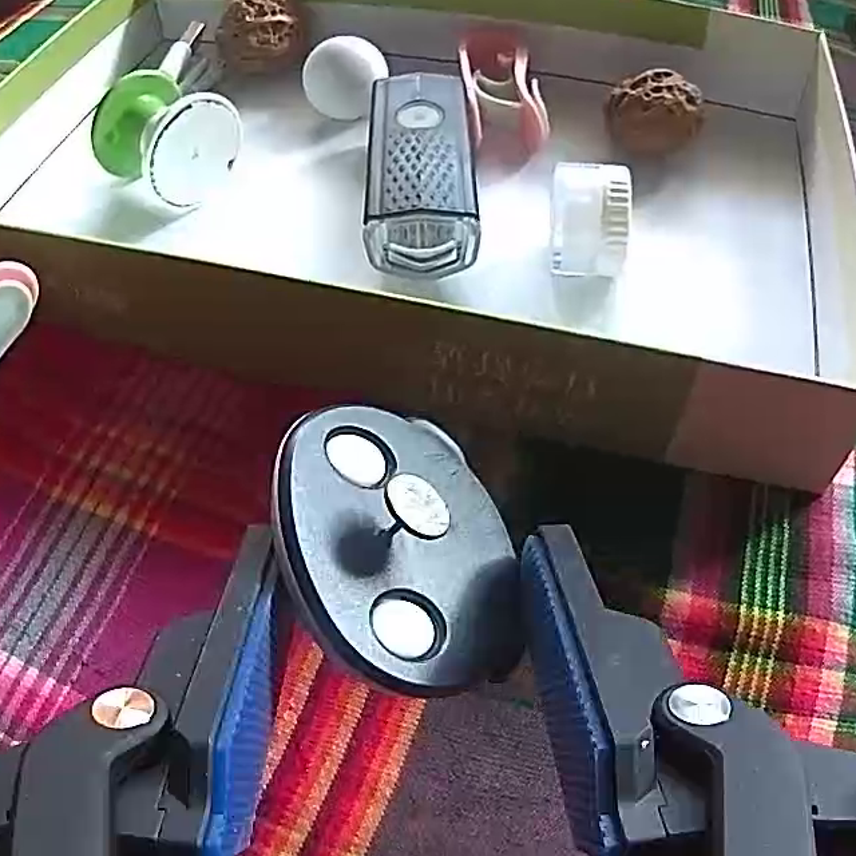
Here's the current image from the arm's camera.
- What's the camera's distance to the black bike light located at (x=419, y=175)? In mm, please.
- 196mm
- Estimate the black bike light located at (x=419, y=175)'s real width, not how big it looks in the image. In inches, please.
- 1.0in
